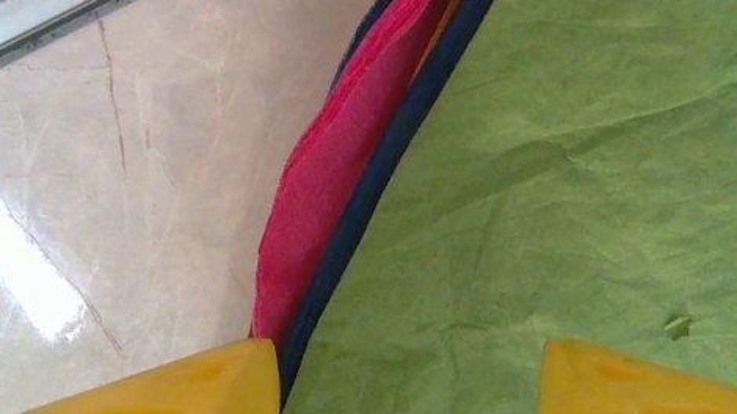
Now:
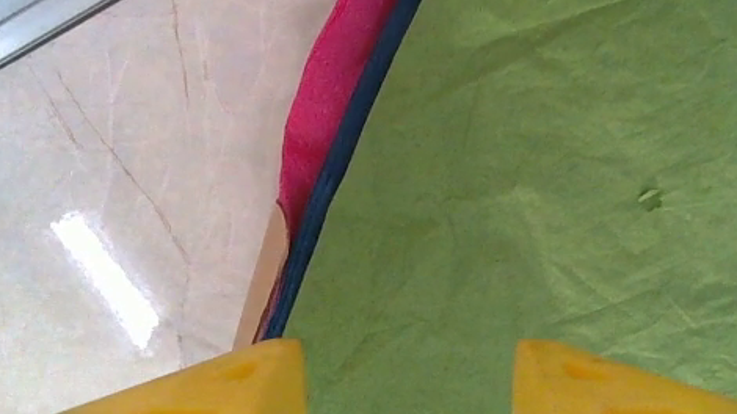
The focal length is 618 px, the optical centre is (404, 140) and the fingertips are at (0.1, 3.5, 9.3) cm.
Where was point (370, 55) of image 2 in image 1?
[370, 159]
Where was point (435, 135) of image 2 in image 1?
[443, 255]
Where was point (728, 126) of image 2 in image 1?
out of view
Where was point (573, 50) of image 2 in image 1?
[611, 163]
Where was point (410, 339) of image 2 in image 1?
out of view
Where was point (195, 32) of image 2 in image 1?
[135, 90]
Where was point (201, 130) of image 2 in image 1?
[141, 207]
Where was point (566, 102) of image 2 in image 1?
[597, 220]
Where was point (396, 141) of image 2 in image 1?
[396, 261]
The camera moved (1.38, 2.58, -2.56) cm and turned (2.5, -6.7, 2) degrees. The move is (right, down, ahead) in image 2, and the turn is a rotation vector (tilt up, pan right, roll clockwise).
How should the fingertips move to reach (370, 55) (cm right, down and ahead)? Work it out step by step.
Same point in image 1: (370, 159)
Lens distortion: small
With the camera's turn undone = (370, 159) rotated by (-2.5, 6.7, -2) degrees = (444, 186)
Shift in y = 186 − 55 = 131 px
Pixels from centre = 186 − 140 = 46 px
Depth = (focal length × move down − pixels from centre × move ahead) ÷ shift = (618 × 2.58 − 46 × (-2.56)) ÷ 131 = (1594.44 − (-117.76)) ÷ 131 = 1712.2 ÷ 131 = 13.1 cm
Right of the camera = (x − centre x) × depth ÷ focal length = (370 − 404) × 13.1 ÷ 618 = -0.7 cm
Down from the camera = (y − centre y) × depth ÷ focal length = (55 − 140) × 13.1 ÷ 618 = -1.8 cm
Offset = (right, down, depth) − fingertips = (-0.7, -1.8, 13.1) − (0.1, 3.5, 9.3) = (-0.8, -5.3, 3.8) cm
Between the fingers? no
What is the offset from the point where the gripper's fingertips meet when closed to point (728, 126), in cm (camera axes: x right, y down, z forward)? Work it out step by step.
Same point in image 1: out of view, so can't triangulate
Estimated depth ≈ 12.8 cm
Right of the camera = (x − centre x) × depth ÷ focal length = (728 − 404) × 12.8 ÷ 618 = 6.7 cm
Down from the camera = (y − centre y) × depth ÷ focal length = (126 − 140) × 12.8 ÷ 618 = -0.3 cm
Offset = (right, down, depth) − fingertips = (6.7, -0.3, 12.8) − (0.1, 3.5, 9.3) = (6.6, -3.8, 3.5) cm
Between the fingers? no
